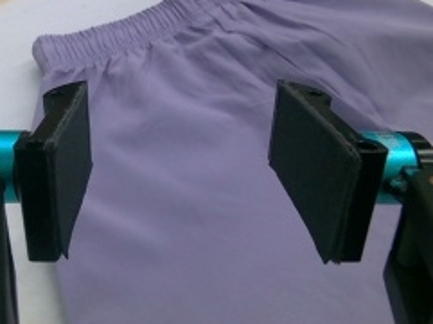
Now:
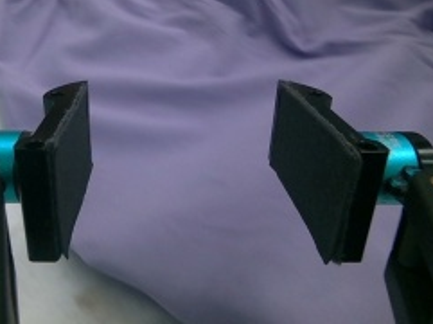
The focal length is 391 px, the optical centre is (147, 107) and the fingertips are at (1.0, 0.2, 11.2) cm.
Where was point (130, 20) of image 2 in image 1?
[175, 101]
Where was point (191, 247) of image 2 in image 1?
out of view
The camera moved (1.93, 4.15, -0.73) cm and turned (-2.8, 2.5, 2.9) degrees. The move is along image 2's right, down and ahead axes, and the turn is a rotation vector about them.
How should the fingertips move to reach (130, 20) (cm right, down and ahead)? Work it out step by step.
In image 1: (175, 101)
Lens distortion: small
With the camera's turn undone = (175, 101) rotated by (2.8, -2.5, -2.9) degrees = (157, 81)
Parallax in y = 81 - 20 = 61 px
Pixels from centre = 81 - 107 = -26 px
Depth = (focal length * move down - pixels from centre * move ahead) / parallax = (391 * 4.15 - (-26) * (-0.73)) / 61 = (1622.65 - 18.98) / 61 = 1603.67 / 61 = 26.3 cm
Right of the camera = (x - centre x) * depth / focal length = (130 - 147) * 26.3 / 391 = -1.1 cm
Down from the camera = (y - centre y) * depth / focal length = (20 - 107) * 26.3 / 391 = -5.9 cm
Offset = (right, down, depth) - fingertips = (-1.1, -5.9, 26.3) - (1.0, 0.2, 11.2) = (-2.1, -6.1, 15.1) cm
Between the fingers? no
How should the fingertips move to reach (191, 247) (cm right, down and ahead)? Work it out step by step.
In image 1: out of view, so can't triangulate
Estimated depth: about 16.9 cm
Right of the camera = (x - centre x) * depth / focal length = (191 - 147) * 16.9 / 391 = 1.9 cm
Down from the camera = (y - centre y) * depth / focal length = (247 - 107) * 16.9 / 391 = 6.1 cm
Offset = (right, down, depth) - fingertips = (1.9, 6.1, 16.9) - (1.0, 0.2, 11.2) = (0.9, 5.9, 5.7) cm
Between the fingers? no
